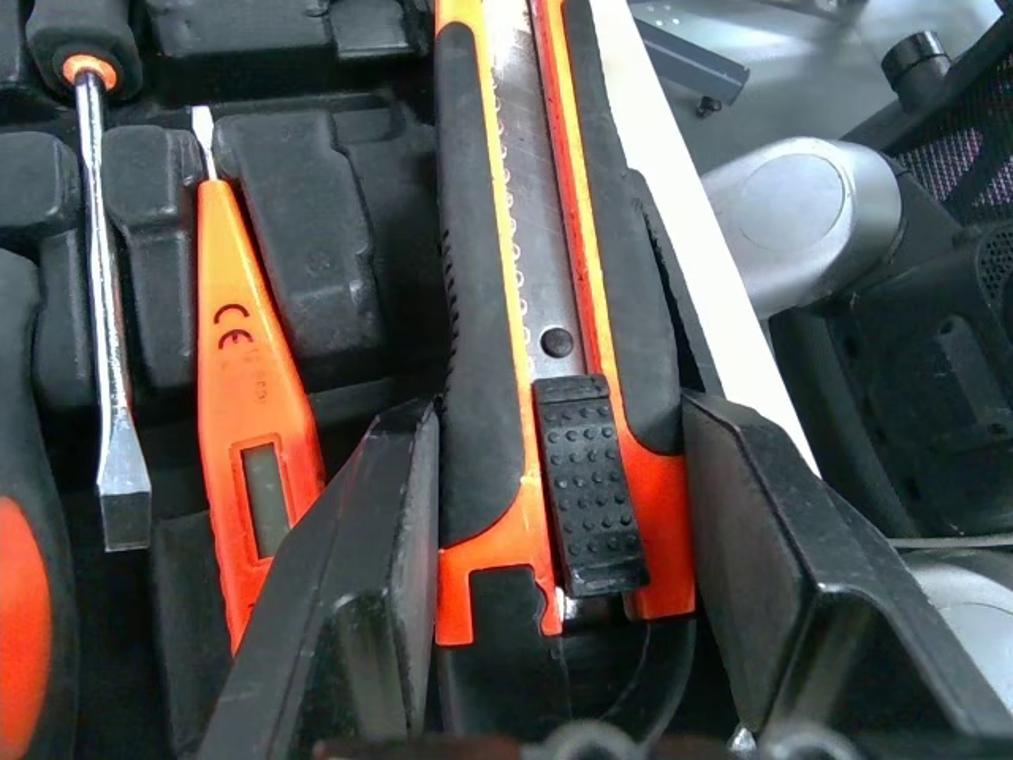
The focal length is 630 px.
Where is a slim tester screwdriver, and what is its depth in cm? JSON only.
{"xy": [239, 410], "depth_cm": 9.7}
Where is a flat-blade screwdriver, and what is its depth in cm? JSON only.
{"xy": [103, 284], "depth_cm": 10.3}
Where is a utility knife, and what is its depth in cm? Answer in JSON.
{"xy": [546, 303], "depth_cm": 10.7}
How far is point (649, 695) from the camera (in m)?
0.087
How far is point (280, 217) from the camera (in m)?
0.110
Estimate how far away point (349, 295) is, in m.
0.105
